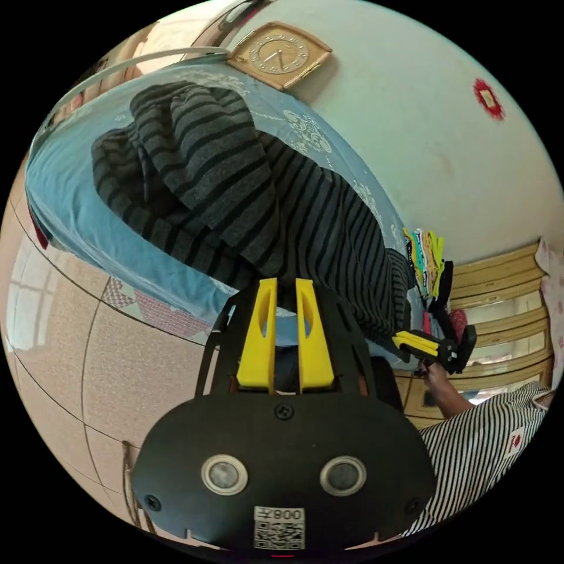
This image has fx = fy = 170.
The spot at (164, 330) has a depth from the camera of 67.6 cm.
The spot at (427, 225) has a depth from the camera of 104.8 cm.
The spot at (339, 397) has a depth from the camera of 5.1 cm.
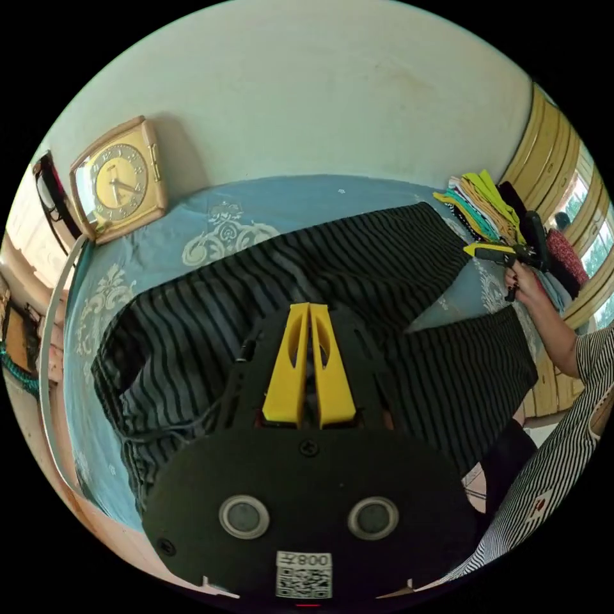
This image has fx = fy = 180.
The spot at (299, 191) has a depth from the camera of 54.4 cm.
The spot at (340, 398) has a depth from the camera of 6.7 cm.
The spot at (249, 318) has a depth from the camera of 29.9 cm.
